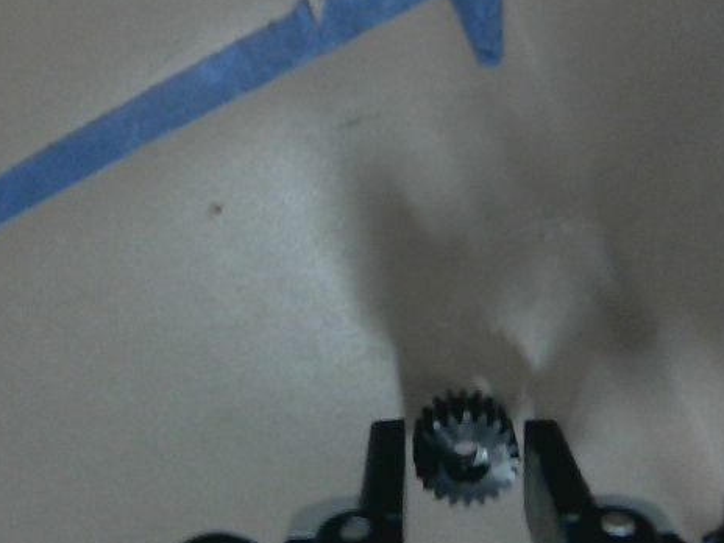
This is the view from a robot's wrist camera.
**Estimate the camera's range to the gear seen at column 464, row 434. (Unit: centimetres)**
The gear seen at column 464, row 434 sits about 15.1 cm away.

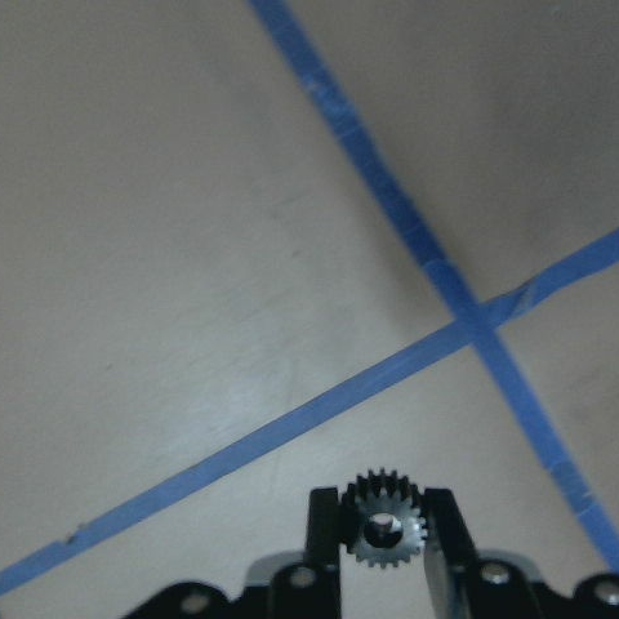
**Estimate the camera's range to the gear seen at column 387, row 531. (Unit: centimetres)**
The gear seen at column 387, row 531 sits about 14.7 cm away.

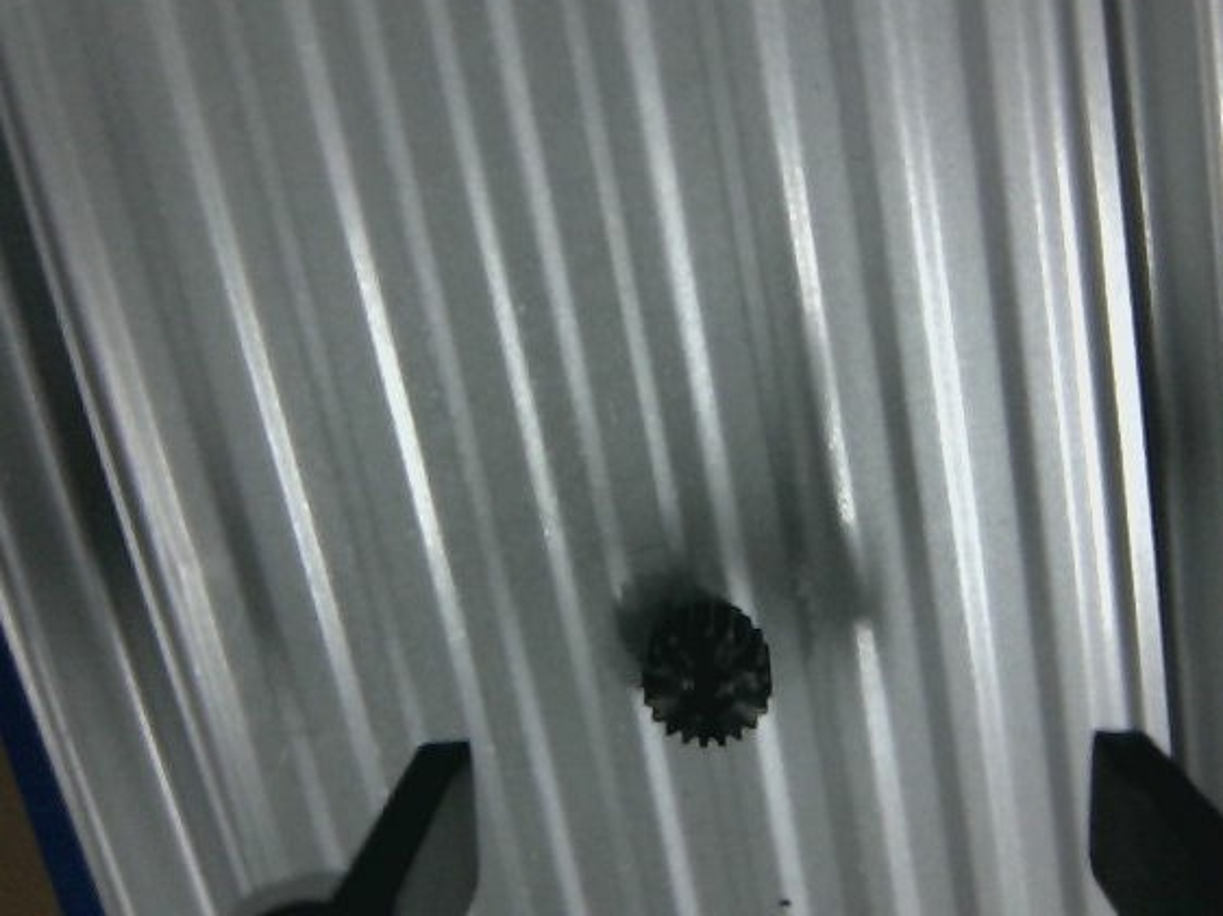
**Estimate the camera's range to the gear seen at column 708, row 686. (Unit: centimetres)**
The gear seen at column 708, row 686 sits about 16.4 cm away.

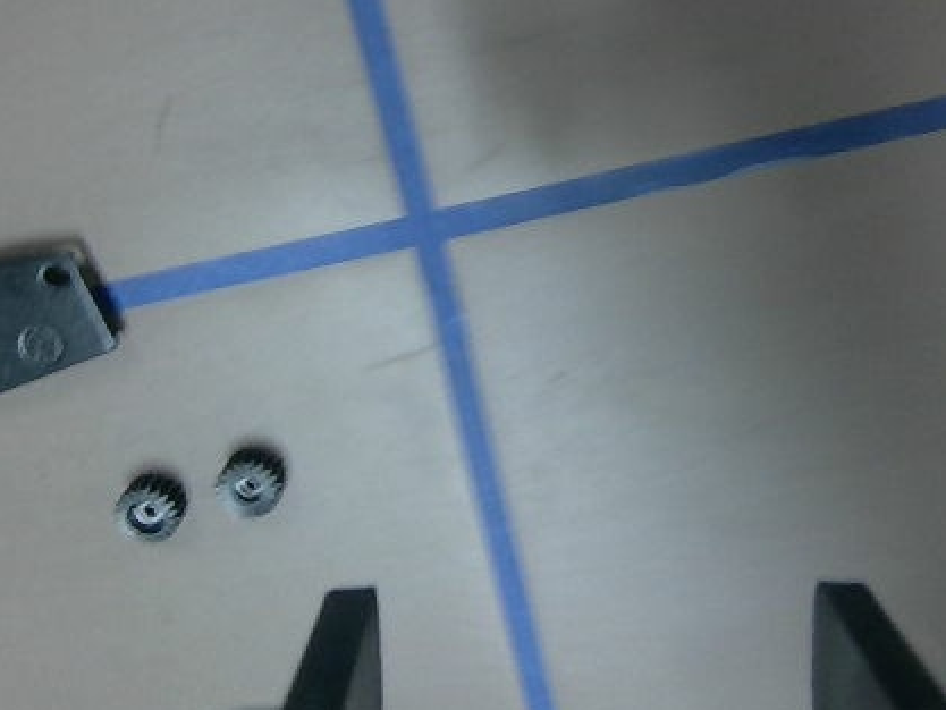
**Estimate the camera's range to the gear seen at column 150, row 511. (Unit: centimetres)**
The gear seen at column 150, row 511 sits about 35.9 cm away.

